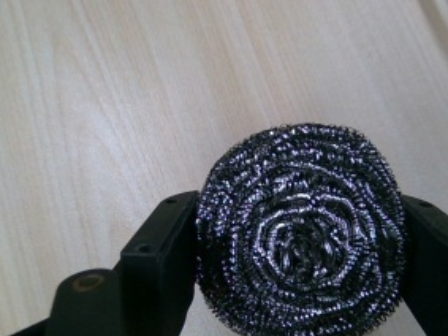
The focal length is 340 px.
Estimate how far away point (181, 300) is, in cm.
7.6
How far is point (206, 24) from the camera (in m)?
0.146
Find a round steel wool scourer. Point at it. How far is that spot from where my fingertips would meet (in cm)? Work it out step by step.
Where the fingertips would meet: at (286, 216), depth ~ 11.2 cm
Round steel wool scourer: at (303, 232), depth ~ 6.7 cm
Ahead = object depth - fingertip depth = 6.7 - 11.2 = -4.5 cm
Right of the fingertips ~ 0.0 cm
Down from the fingertips ~ 0.0 cm
Total distance = sqrt(ahead**2 + right**2 + down**2) = sqrt((-4.5)**2 + 0.0**2 + 0.0**2) = 4.5 cm
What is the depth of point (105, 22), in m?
0.149
